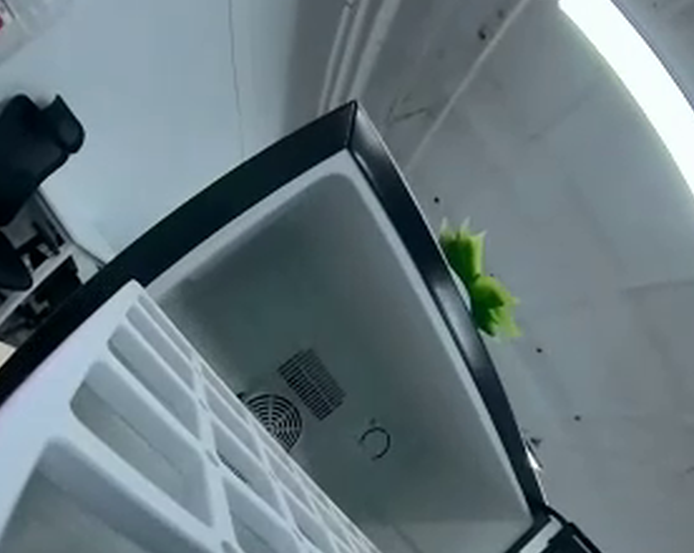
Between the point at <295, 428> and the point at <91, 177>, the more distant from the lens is the point at <91, 177>.
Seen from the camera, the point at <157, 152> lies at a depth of 2.6 m.
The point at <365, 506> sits 0.4 m from the camera.
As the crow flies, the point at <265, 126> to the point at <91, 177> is 1.6 m.
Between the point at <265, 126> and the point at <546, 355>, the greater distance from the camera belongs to the point at <546, 355>.
